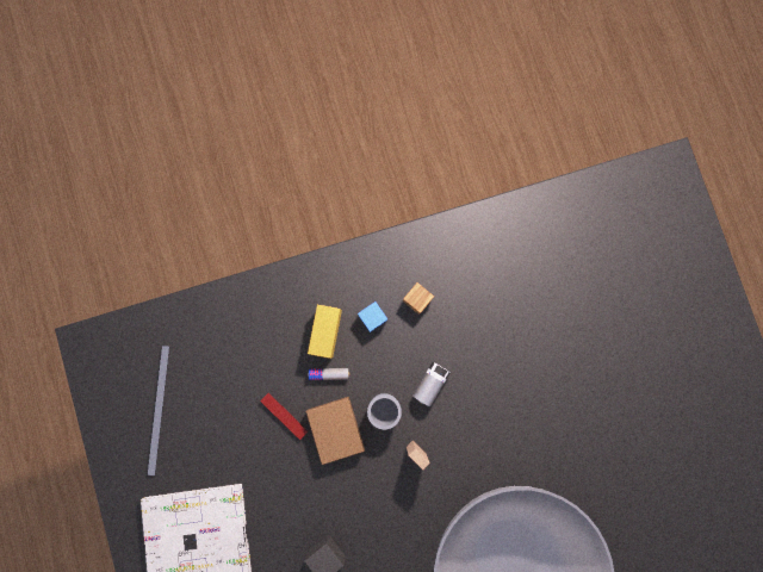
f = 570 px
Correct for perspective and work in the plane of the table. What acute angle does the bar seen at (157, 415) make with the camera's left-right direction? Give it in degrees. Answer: roughly 86 degrees
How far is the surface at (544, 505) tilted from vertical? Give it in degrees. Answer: roughly 37 degrees
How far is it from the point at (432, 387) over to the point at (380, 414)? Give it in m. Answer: roughly 0.07 m
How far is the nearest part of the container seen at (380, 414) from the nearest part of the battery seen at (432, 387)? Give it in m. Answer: roughly 0.02 m
